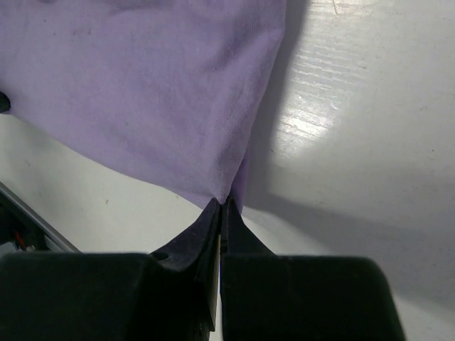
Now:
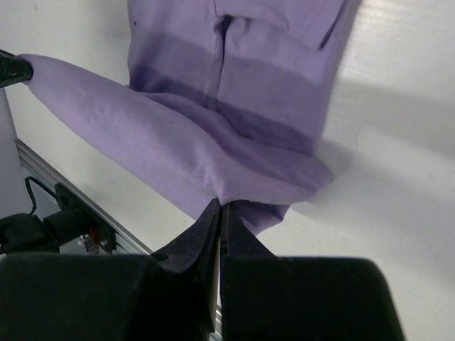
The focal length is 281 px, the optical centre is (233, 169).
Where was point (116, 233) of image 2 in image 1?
[46, 236]
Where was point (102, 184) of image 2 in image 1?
[20, 170]
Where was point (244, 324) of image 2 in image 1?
on the gripper
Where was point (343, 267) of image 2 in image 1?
on the gripper
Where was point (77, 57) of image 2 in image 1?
out of view
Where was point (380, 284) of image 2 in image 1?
on the gripper
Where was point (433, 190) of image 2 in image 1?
out of view
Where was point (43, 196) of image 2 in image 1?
out of view
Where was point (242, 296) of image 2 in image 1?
on the gripper
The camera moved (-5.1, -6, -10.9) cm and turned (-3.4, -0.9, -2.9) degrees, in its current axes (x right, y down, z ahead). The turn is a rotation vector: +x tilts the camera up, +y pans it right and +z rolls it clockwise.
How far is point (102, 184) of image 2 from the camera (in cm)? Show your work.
In image 1: (20, 170)
Lens distortion: small
Without the rotation = (20, 170) rotated by (3.4, 0.9, 2.9) degrees = (27, 143)
Parallax in x = 27 - 102 = -75 px
Pixels from centre = 27 - 233 = -206 px
Depth = (focal length · move right - pixels from centre · move ahead) / parallax = (281 · (-5.1) - (-206) · (-10.9)) / (-75) = (-1433.1 - 2245.4) / (-75) = -3678.5 / (-75) = 49.0 cm
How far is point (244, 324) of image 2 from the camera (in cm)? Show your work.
In image 1: it moves with the camera, so can't triangulate
Depth ≈ 2.9 cm
